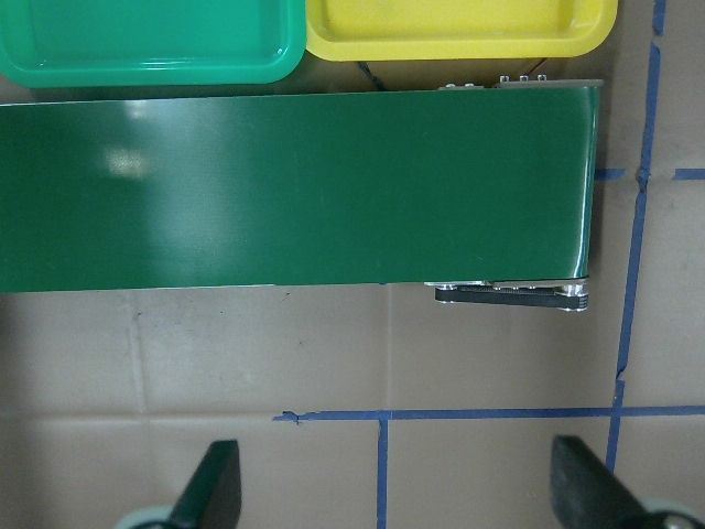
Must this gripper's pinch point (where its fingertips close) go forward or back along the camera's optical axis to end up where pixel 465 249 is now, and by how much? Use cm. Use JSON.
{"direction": "forward", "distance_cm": 25.1}

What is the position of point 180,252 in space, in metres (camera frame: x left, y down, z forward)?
(0.140, -0.009, 0.412)

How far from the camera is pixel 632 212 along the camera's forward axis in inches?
18.78

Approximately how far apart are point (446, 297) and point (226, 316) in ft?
0.70

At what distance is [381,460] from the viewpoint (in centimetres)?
53.6

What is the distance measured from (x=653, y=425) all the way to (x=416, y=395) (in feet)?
0.81

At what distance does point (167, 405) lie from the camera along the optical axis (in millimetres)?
523

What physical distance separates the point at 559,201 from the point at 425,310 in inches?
6.41

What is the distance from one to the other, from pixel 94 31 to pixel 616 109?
46.3cm

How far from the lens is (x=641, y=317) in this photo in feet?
1.64

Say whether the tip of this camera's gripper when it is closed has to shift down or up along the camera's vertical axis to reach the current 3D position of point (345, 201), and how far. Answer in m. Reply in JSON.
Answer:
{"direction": "up", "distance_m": 0.108}

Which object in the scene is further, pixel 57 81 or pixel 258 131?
pixel 57 81

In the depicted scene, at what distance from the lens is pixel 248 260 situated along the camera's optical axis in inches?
16.27

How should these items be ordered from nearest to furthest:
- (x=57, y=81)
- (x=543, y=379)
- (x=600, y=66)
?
(x=57, y=81) → (x=600, y=66) → (x=543, y=379)

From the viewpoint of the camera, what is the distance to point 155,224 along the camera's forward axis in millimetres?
407

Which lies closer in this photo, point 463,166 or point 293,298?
point 463,166

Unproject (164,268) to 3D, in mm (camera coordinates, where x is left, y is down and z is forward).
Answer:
(154, 3, 415)

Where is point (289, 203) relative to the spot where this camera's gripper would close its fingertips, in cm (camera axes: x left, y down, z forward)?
(6.3, -10.6, 24.3)

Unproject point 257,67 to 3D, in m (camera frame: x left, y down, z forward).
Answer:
(0.080, -0.161, 0.419)

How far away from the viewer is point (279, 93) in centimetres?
45.3

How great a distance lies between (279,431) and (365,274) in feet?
0.71

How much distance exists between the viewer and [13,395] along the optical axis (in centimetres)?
52.1

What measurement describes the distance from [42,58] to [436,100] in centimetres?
34.3

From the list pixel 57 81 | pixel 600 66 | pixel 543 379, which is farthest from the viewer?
pixel 543 379

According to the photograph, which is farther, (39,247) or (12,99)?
(12,99)

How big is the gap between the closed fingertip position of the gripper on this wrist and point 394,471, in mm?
413

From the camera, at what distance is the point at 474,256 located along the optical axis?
16.23 inches
